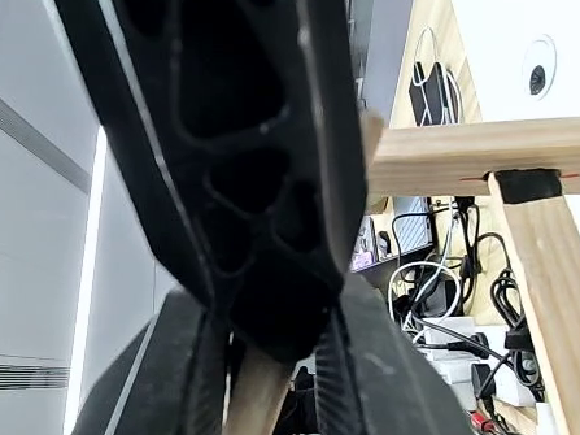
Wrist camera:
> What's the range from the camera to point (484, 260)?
56.2 cm
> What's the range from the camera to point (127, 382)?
5.9 cm
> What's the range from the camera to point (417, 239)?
88.2 cm
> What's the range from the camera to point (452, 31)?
64.7 cm
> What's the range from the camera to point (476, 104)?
57.1 cm
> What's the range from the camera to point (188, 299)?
6.8 cm
